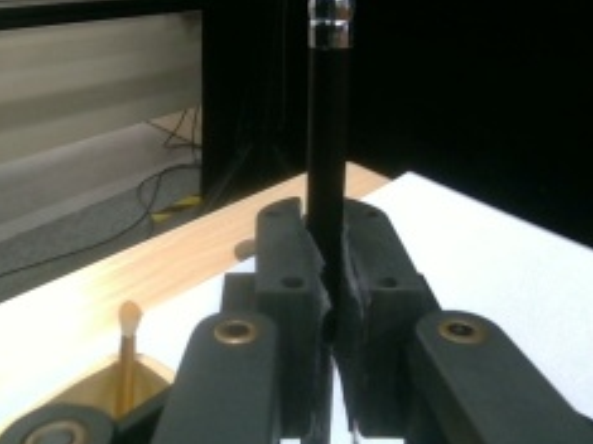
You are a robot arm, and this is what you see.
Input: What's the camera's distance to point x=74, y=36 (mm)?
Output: About 1418mm from the camera.
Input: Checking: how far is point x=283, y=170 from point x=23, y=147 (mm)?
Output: Around 723mm.
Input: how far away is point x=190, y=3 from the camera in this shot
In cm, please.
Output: 118.5cm or so.
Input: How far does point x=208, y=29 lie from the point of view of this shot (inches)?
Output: Point x=208, y=29 sits about 50.0in away.
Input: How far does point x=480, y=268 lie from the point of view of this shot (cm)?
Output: It's 52.1cm away.
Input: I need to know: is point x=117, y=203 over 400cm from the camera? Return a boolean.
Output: False
